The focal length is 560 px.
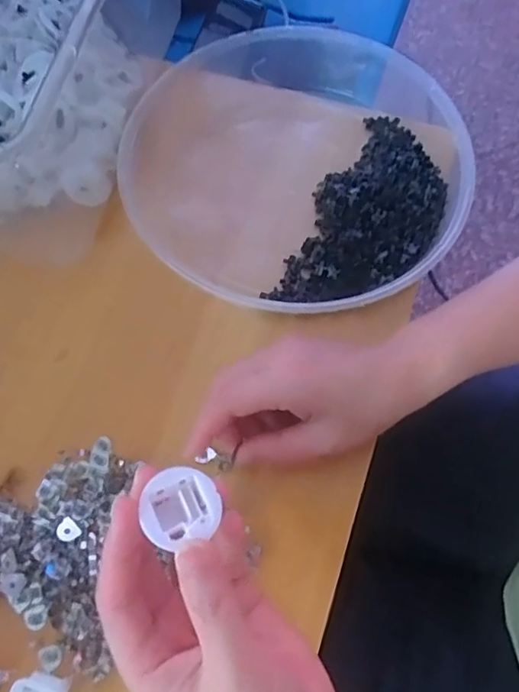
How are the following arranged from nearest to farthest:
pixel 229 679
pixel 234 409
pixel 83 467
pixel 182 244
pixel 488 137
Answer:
1. pixel 229 679
2. pixel 234 409
3. pixel 83 467
4. pixel 182 244
5. pixel 488 137

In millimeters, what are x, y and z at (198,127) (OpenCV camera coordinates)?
(-47, -169, 429)

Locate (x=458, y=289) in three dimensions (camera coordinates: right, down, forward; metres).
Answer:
(0.354, -0.101, 0.989)

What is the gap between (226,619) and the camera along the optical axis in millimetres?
215

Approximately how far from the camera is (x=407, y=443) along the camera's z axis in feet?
1.189

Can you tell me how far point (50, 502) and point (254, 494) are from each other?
0.121 m

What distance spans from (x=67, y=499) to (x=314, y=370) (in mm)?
165

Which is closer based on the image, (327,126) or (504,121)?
(327,126)

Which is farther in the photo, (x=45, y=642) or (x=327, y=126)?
(x=327, y=126)

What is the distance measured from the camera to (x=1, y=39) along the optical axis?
47.6 cm

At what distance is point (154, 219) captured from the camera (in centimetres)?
37.2

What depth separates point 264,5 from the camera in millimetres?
636

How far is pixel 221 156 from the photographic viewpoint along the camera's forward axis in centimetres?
43.0

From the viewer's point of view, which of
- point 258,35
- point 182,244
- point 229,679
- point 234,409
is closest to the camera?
point 229,679

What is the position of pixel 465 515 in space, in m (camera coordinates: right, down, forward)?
(0.138, 0.113, 0.371)

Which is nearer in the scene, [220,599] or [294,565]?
[220,599]

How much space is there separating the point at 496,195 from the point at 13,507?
42.12 inches

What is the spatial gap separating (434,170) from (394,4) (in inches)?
19.22

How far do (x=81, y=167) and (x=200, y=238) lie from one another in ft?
0.328

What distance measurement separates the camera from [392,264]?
362 millimetres

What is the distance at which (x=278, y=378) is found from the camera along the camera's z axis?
29.7 centimetres

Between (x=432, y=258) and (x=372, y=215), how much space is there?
60 mm

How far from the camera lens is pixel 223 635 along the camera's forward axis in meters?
0.212
